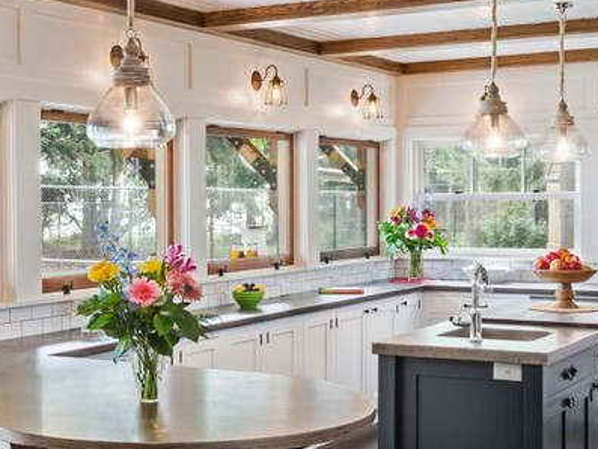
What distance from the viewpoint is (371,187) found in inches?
368

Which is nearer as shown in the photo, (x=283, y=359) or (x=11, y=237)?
(x=11, y=237)

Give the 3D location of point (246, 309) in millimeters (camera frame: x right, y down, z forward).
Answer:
(-307, 495, 6700)

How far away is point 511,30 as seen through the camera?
7691 millimetres

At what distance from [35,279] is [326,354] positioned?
2353 millimetres

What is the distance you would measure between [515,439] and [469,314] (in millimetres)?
1012

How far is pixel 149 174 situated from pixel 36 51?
1.33 meters

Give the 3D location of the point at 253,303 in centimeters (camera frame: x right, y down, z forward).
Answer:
(-26, 46, 672)

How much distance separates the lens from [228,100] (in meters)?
7.10

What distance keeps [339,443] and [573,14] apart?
3.02 metres

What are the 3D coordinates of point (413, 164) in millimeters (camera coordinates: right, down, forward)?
(911, -471, 9440)

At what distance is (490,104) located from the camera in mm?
5419

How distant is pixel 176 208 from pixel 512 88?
11.4 ft

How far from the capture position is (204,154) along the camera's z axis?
22.5 ft

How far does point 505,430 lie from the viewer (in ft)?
16.1

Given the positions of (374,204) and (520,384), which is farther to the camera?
(374,204)

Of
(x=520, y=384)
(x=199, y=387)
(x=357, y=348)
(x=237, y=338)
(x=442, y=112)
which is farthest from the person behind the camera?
(x=442, y=112)

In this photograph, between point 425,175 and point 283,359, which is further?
point 425,175

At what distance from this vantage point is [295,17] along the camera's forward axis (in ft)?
21.9

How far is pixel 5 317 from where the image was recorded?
17.6 ft

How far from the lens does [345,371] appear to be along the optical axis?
7.59 meters

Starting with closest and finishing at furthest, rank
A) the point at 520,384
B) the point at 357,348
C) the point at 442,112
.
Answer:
the point at 520,384 → the point at 357,348 → the point at 442,112

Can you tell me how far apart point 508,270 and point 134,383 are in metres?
5.60
